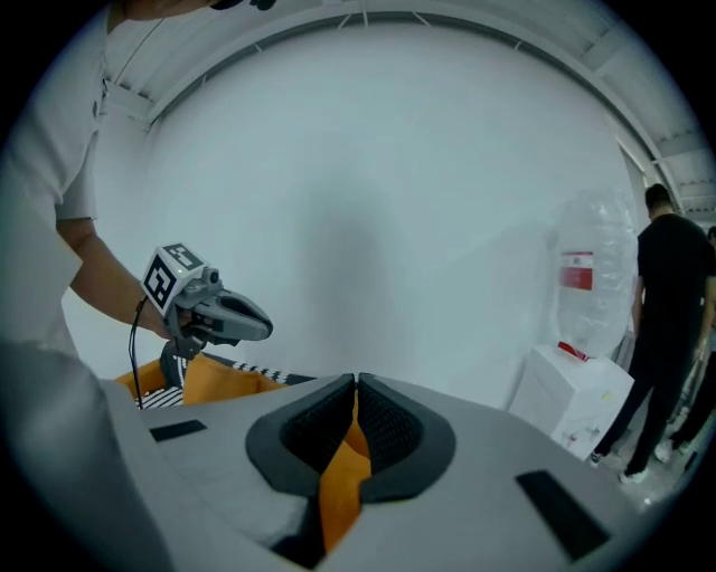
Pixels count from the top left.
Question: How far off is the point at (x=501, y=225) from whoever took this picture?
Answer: Maybe 49.7 cm.

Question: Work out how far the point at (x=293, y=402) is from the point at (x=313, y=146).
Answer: They're about 79.6 cm apart.

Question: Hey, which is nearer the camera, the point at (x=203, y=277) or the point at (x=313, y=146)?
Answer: The point at (x=203, y=277) is closest.

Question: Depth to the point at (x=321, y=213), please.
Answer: Depth: 57.6 cm.

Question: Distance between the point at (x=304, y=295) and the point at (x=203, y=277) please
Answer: 43.3 cm or so.

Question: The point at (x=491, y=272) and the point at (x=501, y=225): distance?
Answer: Around 18.4 cm, point to point.

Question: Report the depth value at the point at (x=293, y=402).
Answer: Roughly 6.9 cm from the viewpoint.

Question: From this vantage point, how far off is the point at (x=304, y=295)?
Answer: The camera is 62.5 cm from the point at (x=304, y=295).

